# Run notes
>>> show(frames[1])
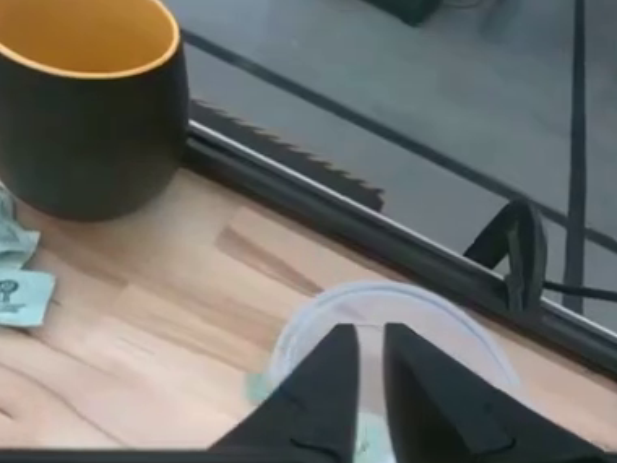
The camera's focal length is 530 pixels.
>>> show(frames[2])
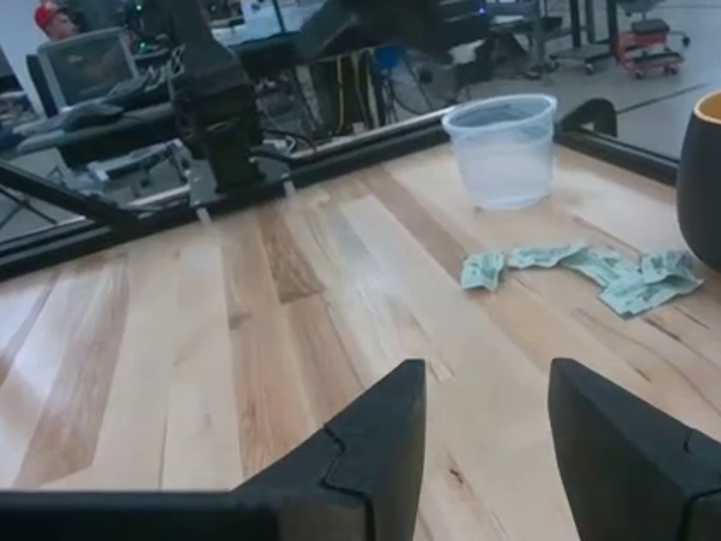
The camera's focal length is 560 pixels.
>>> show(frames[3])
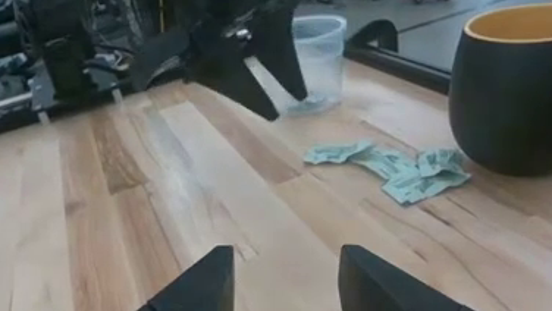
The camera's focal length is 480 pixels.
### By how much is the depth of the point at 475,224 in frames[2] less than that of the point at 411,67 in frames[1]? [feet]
5.6 feet

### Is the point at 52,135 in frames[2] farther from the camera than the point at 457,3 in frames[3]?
Nope

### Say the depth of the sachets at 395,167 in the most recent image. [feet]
1.3 feet

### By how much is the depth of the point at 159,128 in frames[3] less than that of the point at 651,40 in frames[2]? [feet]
9.5 feet

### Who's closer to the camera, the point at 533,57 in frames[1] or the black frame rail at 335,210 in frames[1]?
The black frame rail at 335,210 in frames[1]

